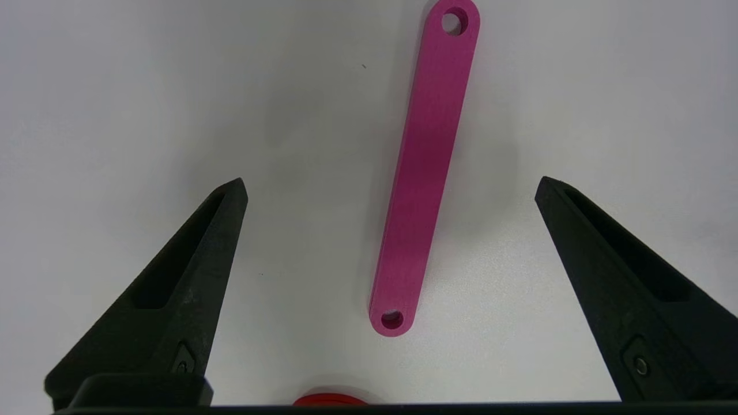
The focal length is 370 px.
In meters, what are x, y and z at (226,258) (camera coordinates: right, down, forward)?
(-0.039, 0.015, 0.104)

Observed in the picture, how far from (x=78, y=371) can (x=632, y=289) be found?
10.5cm

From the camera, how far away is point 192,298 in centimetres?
8.0

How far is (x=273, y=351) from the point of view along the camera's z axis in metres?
0.161

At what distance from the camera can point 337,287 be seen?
15.5 centimetres

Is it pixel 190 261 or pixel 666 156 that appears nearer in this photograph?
pixel 190 261

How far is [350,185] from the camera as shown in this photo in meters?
0.146

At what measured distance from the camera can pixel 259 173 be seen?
0.143 m

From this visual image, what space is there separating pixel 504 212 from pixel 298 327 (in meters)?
0.099

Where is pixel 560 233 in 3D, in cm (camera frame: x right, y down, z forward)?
(5.6, 0.8, 10.6)

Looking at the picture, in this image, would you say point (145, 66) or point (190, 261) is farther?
point (145, 66)

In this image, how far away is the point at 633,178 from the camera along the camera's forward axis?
0.491ft

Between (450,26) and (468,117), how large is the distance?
1.30 inches

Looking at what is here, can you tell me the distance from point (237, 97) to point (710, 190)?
0.634ft

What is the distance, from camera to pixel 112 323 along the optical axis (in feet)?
0.228

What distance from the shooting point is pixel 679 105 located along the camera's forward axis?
0.472 feet

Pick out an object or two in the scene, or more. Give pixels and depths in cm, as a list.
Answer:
- bar (424,173): 13.6 cm
